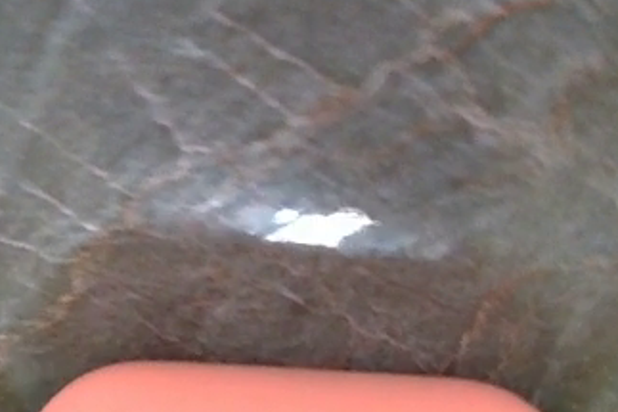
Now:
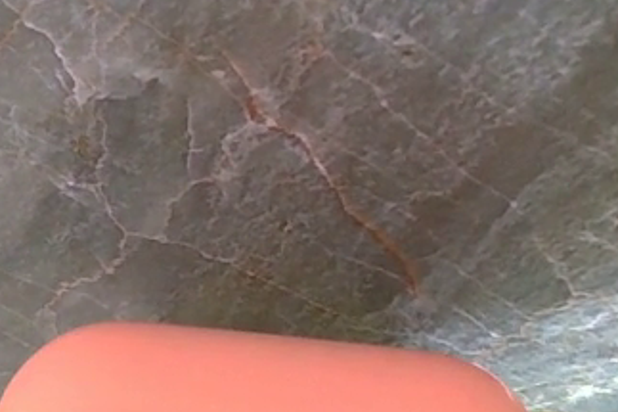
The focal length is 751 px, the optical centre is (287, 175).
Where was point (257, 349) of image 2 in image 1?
moved
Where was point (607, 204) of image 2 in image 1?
out of view
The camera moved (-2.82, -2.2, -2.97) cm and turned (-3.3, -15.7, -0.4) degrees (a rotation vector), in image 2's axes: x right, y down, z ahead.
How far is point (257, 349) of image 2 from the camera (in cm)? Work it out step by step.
Match in image 1: it moved, so can't triangulate
Depth by eye: about 7.7 cm
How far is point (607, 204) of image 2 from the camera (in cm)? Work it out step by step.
Match in image 1: out of view, so can't triangulate
Depth by eye: about 8.9 cm
